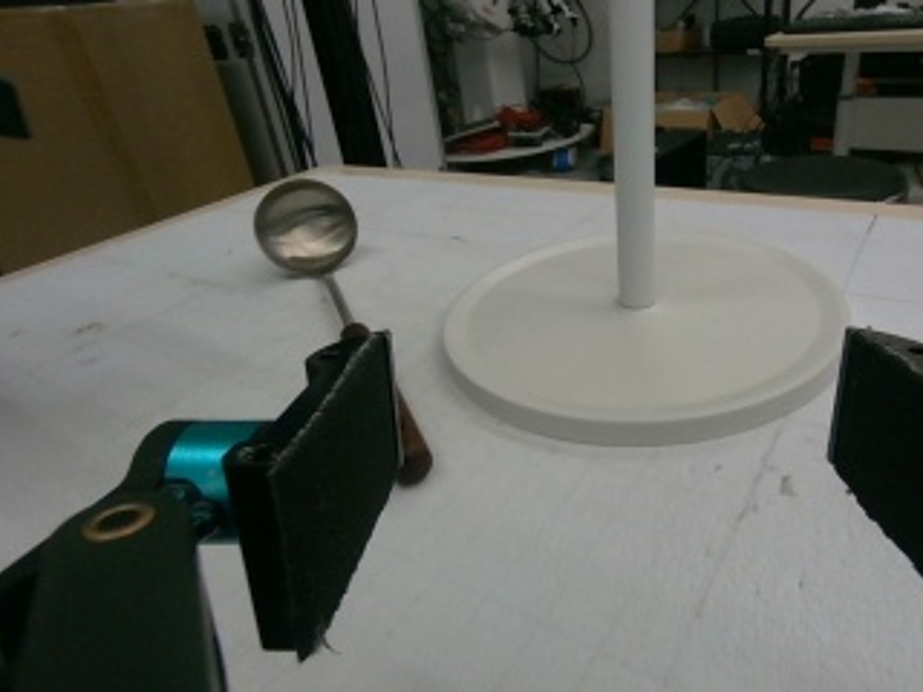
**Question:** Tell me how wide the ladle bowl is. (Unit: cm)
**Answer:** Roughly 6.7cm

